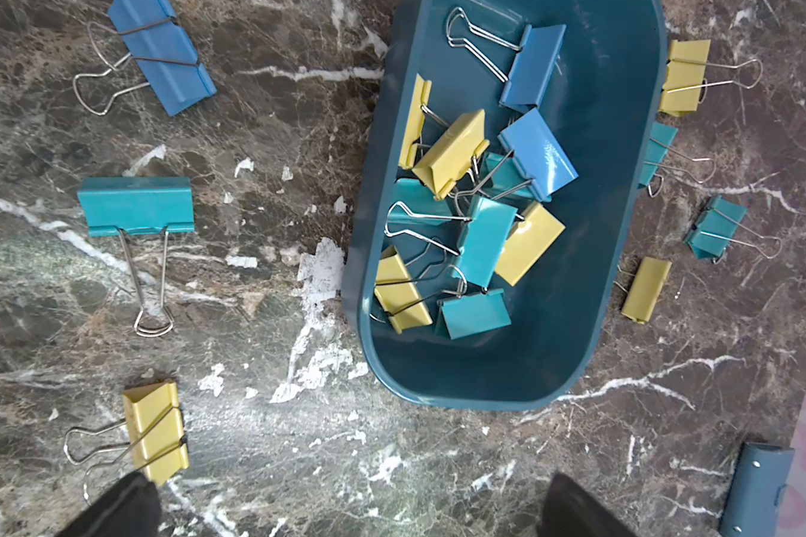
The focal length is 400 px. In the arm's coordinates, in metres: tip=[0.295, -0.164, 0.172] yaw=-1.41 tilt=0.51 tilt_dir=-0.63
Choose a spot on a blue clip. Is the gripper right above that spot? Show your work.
Blue clip: at (158, 60)
Going straight down, the gripper lands at: (248, 328)
Offset right in the picture: about -0.041 m
Offset up in the picture: about 0.129 m
Picture right, in the arm's axes = (cos(yaw), sin(yaw)) = (cos(-1.41), sin(-1.41)) = (0.160, -0.987)
Picture up, in the arm's axes = (-sin(yaw), cos(yaw)) = (0.987, 0.160)
Move = offset right * picture right + offset up * picture up = -0.041 * (0.160, -0.987) + 0.129 * (0.987, 0.160) = (0.121, 0.061) m
Target = tip + move = (0.295, -0.164) + (0.121, 0.061) = (0.416, -0.103) m
Length of the move = sqrt(0.121^2 + 0.061^2) = 0.136 m
Lined up (within 0.02 m)? 0.136 >= 0.02, so no
